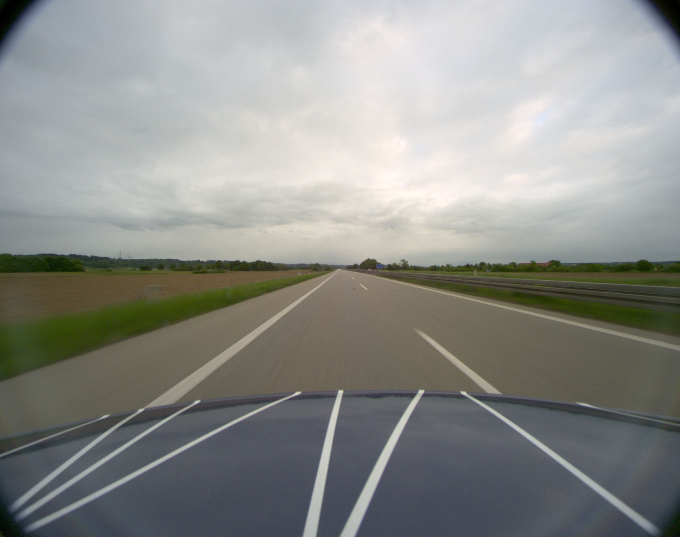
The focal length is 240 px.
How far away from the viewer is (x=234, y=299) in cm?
1212

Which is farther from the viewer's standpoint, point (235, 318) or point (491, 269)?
point (491, 269)

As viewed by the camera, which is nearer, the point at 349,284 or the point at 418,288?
the point at 418,288

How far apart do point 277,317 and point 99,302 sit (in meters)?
22.7

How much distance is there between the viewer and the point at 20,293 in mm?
28245

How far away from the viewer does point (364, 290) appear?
1723cm

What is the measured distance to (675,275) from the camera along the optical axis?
17.7 m

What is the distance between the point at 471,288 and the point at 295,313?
1103 centimetres

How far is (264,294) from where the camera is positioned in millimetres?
16506

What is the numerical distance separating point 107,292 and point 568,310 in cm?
4173

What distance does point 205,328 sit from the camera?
23.7 ft

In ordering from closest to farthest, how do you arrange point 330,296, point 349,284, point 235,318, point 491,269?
point 235,318 → point 330,296 → point 349,284 → point 491,269

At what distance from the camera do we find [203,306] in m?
9.64

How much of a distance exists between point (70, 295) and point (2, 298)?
175 inches

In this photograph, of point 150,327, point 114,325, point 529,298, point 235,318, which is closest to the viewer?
point 114,325

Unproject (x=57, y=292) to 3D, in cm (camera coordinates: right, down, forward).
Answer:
(-3482, 266, 2931)

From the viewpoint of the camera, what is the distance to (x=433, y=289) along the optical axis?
1659cm

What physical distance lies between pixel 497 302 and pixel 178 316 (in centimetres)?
1232

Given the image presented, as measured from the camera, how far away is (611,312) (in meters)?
6.72

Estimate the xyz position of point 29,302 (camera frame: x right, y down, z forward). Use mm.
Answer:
(-26995, 2727, 20658)

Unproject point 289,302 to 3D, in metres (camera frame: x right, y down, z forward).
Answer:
(-2.68, 1.60, 12.28)

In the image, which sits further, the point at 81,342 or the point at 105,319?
the point at 105,319

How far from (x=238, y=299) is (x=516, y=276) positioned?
111 ft
